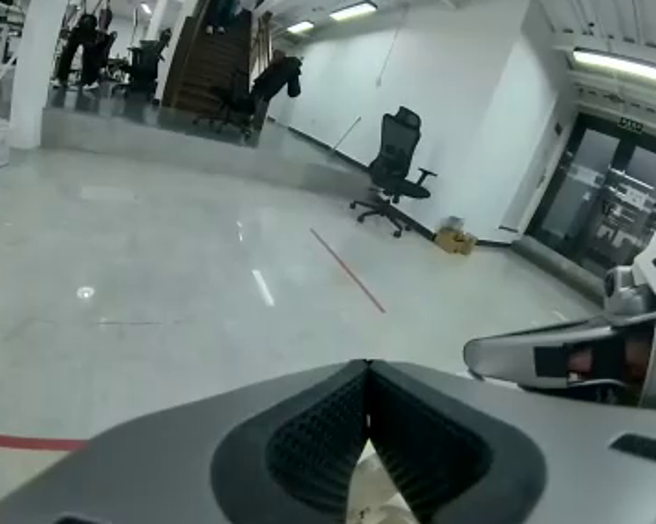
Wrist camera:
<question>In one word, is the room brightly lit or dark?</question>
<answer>Bright</answer>
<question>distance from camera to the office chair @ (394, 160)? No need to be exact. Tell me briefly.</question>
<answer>Measured from the camera, the office chair @ (394, 160) is 251cm away.</answer>
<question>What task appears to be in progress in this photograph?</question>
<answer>The gripper appears to be holding or closing around a pale object, but the wider task is not clear.</answer>
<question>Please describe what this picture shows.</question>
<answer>The picture shows a tilted view past a grey and black gripper into a white-walled indoor space with a glossy floor, red floor lines, office chairs, a staircase and dark-framed glass doors.</answer>
